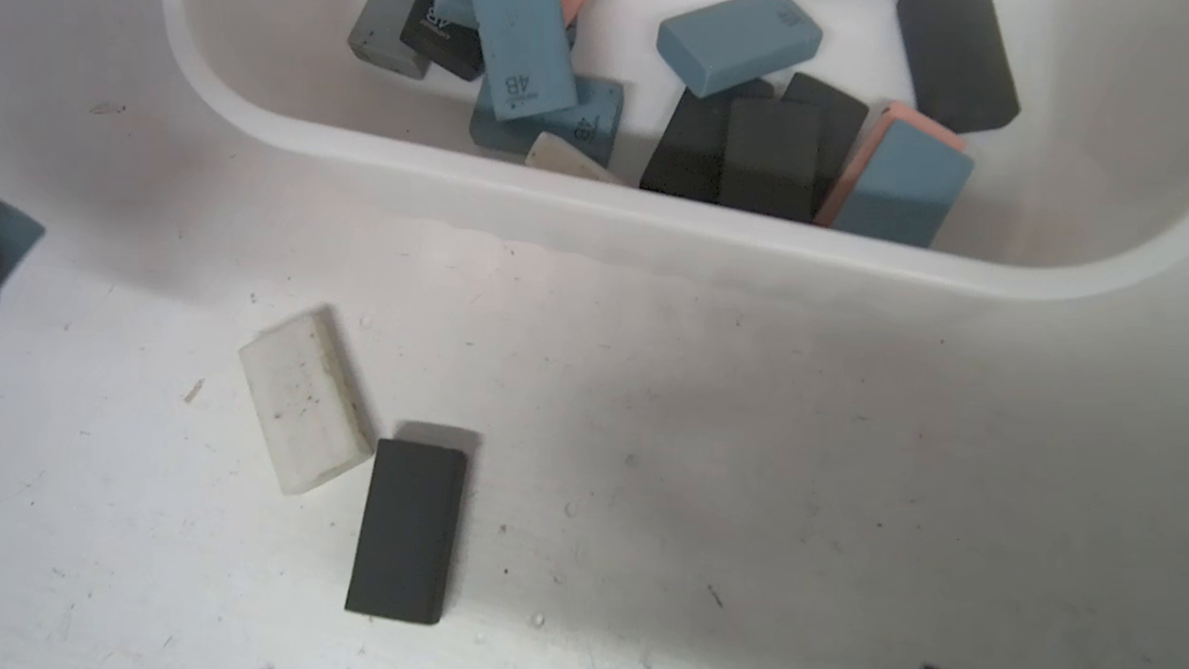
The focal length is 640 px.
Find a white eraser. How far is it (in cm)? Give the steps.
Pixel: (305, 402)
Edges: (280, 324), (329, 479)
Span in the image = √((329 - 280)² + (479 - 324)²) = 163 px
Actual span ≈ 4.7 cm
Depth = focal length × actual span / span in the image = 640 × 4.7 / 163 = 18.5 cm
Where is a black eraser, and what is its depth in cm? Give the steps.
Pixel: (399, 564)
Edges: (362, 522), (454, 540)
Span in the image = √((454 - 362)² + (540 - 522)²) = 94 px
Actual span ≈ 2.6 cm
Depth = focal length × actual span / span in the image = 640 × 2.6 / 94 = 17.7 cm
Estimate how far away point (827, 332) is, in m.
0.19
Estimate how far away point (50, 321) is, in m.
0.21
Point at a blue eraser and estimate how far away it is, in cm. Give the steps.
Pixel: (753, 35)
Edges: (725, 0), (753, 79)
Span in the image = √((753 - 725)² + (79 - 0)²) = 84 px
Actual span ≈ 2.6 cm
Depth = focal length × actual span / span in the image = 640 × 2.6 / 84 = 19.8 cm
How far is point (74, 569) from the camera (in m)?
0.19
